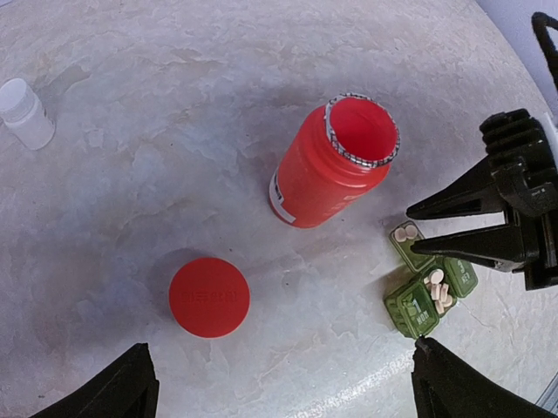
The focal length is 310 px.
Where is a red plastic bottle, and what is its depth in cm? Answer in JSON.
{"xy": [343, 148], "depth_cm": 13.5}
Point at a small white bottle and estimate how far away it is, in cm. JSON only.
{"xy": [22, 111], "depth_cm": 15.3}
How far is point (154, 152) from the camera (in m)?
0.219
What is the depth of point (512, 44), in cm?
50.9
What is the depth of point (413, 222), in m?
0.251
